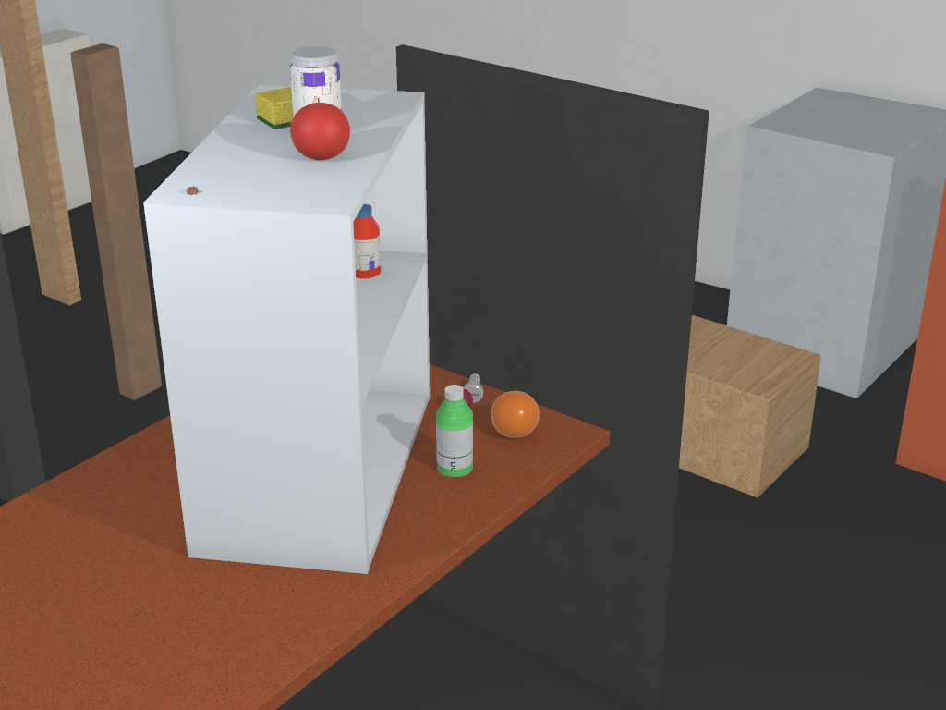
- how far away is the bottle near <367, 244> from the camera in this shot
1. 1.35 m 2. 2.19 m
- 2
- What is the true 3D distance from the bolt near <475, 387> to the bottle near <367, 244>?
1. 0.68 m 2. 0.21 m 3. 0.11 m 4. 0.37 m
- 4
- Estimate how far from the lens the bolt near <475, 387> is.
1. 2.42 m 2. 5.91 m 3. 3.78 m 4. 9.22 m
- 1
